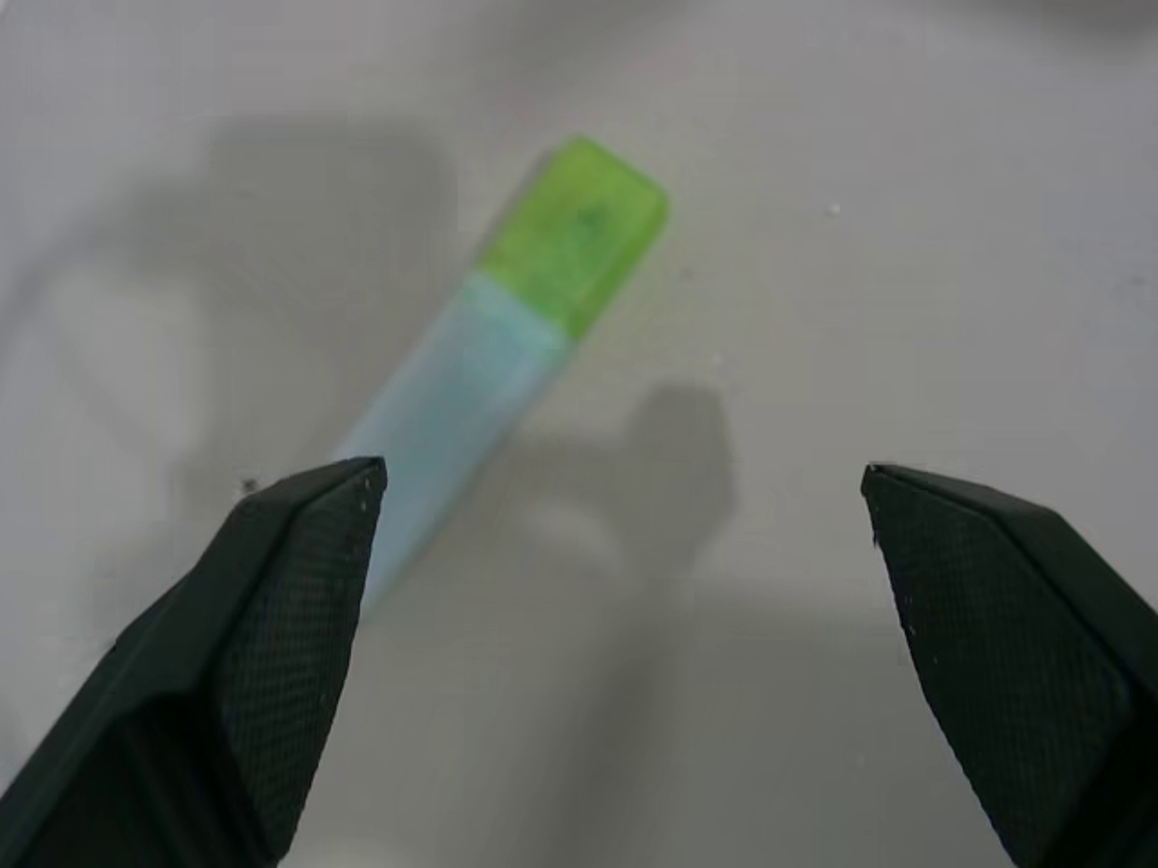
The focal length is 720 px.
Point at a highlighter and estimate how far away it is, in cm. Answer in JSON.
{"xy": [511, 339], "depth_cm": 14.5}
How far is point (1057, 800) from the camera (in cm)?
6.4
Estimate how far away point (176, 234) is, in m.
0.159
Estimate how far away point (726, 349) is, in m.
0.142
